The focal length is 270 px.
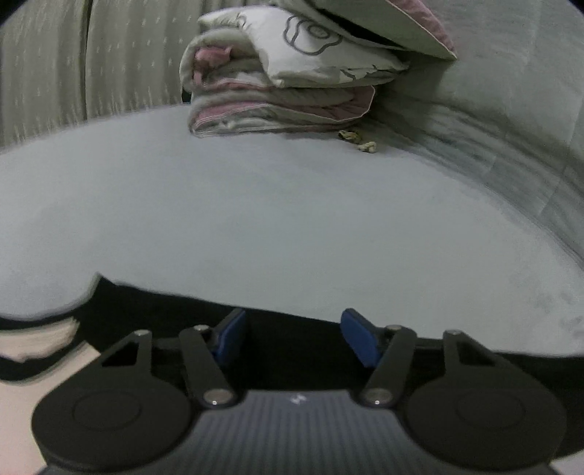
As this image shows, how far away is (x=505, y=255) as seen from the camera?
25.5 cm

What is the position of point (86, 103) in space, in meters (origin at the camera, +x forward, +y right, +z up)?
(1.334, -1.586, 1.119)

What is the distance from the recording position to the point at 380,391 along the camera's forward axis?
6.1 centimetres

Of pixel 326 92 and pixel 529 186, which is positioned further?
pixel 326 92

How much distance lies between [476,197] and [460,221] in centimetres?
11.2

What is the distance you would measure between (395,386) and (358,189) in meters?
0.320

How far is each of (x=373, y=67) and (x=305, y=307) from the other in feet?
1.933

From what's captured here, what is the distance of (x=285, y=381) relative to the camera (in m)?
0.132

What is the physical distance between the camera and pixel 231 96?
1.796 ft

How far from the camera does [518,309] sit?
0.192 metres

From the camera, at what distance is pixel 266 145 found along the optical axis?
48.9cm

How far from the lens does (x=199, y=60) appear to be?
0.492 metres

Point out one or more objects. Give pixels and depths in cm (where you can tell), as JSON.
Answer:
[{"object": "pillow", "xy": [383, 22]}, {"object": "grey-blue bed sheet", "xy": [292, 219], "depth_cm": 27.1}, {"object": "black garment", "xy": [153, 311], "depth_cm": 15.1}]

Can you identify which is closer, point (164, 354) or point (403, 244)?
point (164, 354)

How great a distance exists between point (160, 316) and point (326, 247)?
148mm

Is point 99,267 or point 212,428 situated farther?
point 99,267

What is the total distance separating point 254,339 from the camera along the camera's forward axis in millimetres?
148

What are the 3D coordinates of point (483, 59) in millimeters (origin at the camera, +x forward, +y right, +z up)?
(374, 402, 421)
